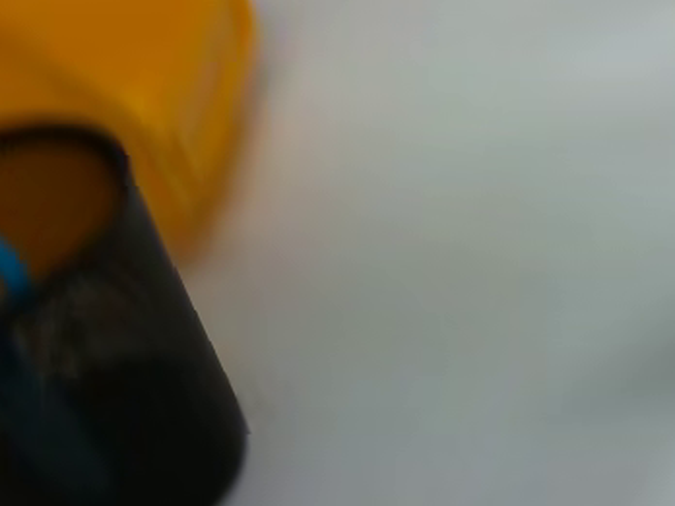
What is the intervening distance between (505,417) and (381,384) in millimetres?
43

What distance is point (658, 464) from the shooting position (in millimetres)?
312

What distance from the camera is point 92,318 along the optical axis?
11.25 inches

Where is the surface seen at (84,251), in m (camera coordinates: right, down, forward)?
(-0.058, 0.000, 0.276)

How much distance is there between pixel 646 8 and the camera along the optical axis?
19.23 inches

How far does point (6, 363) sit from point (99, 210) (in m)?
0.064

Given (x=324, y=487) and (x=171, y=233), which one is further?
(x=171, y=233)

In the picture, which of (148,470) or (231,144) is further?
(231,144)

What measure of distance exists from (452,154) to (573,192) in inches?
2.18

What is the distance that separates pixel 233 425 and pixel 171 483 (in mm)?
29

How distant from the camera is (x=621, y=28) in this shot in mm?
483

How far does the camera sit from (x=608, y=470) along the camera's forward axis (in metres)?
0.315

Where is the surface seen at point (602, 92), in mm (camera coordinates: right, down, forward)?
(102, -62, 451)

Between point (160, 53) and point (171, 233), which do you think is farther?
point (160, 53)

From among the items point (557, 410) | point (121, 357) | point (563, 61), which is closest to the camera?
point (121, 357)

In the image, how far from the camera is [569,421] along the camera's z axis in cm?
33.1

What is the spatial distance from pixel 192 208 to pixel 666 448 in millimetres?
183

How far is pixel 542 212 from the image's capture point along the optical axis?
1.330 feet

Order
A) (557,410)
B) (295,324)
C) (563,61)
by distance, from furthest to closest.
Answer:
(563,61) → (295,324) → (557,410)

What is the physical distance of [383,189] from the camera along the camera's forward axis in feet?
1.436

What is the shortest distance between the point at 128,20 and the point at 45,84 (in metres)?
0.131

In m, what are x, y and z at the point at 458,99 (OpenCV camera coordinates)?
(0.048, -0.061, 0.471)

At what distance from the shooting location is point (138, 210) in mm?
296
